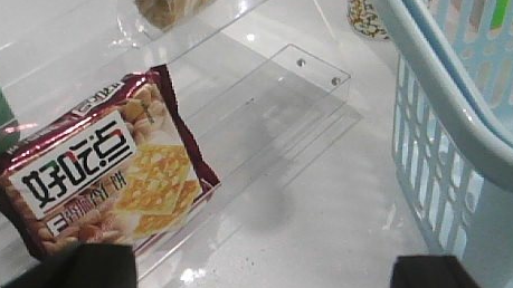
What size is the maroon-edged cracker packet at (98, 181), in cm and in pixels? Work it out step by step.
Actual span ≈ 13.9 cm
Endpoints: (16, 227), (189, 131)
Apparent span = √((189 - 16)² + (227 - 131)²) = 198 px
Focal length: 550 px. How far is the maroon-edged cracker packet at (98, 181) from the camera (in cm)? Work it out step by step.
Distance = focal length · actual span / apparent span = 550 · 13.9 / 198 = 38.6 cm
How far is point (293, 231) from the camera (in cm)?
44.6
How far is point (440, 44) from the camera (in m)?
0.300
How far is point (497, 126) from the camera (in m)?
0.260
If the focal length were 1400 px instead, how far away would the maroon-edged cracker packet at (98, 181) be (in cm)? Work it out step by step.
Distance = focal length · actual span / apparent span = 1400 · 13.9 / 198 = 98.3 cm
